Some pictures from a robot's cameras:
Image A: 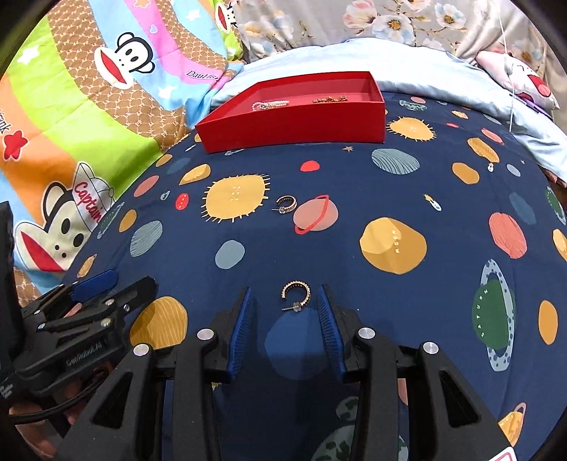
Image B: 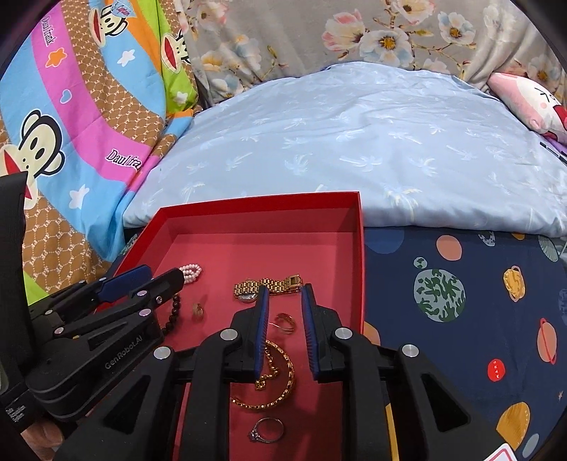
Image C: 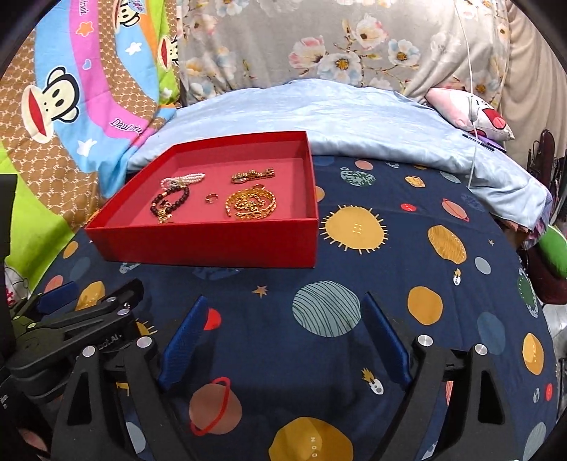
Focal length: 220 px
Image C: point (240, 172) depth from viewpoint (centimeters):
32.2
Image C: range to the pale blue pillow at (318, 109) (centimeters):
54.0
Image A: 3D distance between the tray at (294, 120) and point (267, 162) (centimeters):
5.7
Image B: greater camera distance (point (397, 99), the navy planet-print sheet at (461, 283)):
point (397, 99)
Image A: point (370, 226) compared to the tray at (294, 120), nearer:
point (370, 226)
